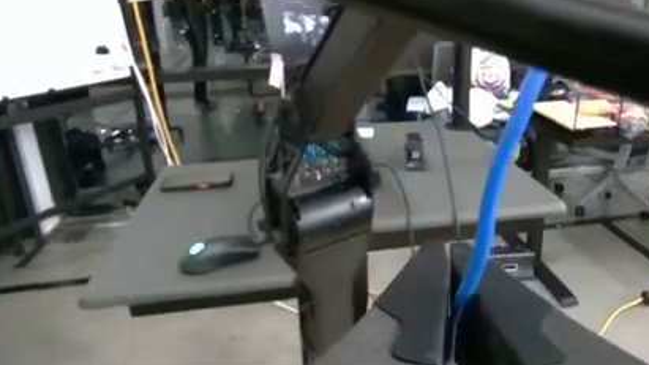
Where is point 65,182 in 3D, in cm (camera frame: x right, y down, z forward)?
(-144.6, -0.2, 312.2)

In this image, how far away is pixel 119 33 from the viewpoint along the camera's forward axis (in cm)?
291.6

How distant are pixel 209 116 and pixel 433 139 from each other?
2.538 metres

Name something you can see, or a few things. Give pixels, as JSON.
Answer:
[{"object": "blue cord", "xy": [506, 158]}]

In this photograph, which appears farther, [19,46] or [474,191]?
[19,46]

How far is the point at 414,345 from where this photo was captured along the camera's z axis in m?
0.063

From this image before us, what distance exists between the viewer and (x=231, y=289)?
0.808 m

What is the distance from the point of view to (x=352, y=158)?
44.0 cm

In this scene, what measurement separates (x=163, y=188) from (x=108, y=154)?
246.2 centimetres

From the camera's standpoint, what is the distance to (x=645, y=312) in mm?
2049

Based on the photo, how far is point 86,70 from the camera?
281.3 cm

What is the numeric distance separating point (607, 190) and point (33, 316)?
3.258 metres

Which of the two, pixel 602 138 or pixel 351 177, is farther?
pixel 602 138

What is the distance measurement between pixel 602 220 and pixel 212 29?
2.731 metres

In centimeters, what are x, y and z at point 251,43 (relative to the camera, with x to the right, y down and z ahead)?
(-45.9, -90.9, 341.4)

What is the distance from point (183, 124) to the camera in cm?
348.3

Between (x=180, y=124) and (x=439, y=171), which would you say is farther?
(x=180, y=124)

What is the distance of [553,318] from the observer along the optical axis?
0.066m
